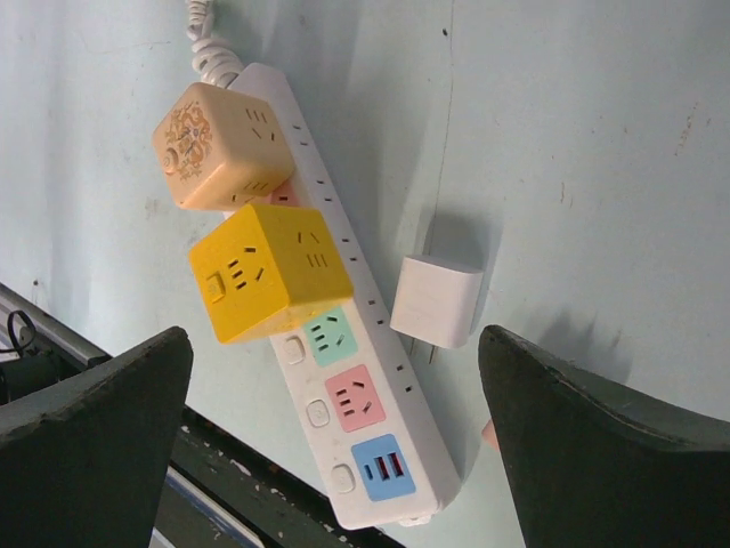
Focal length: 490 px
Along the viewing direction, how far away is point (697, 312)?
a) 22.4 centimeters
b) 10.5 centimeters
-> a)
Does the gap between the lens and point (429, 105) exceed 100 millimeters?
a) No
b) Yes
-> b)
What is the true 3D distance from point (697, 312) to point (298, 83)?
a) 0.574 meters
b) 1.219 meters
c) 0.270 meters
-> c)
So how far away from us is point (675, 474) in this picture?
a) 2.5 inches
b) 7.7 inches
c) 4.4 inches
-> a)
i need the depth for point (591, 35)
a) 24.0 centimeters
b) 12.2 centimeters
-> a)
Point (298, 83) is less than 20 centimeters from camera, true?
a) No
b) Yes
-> a)
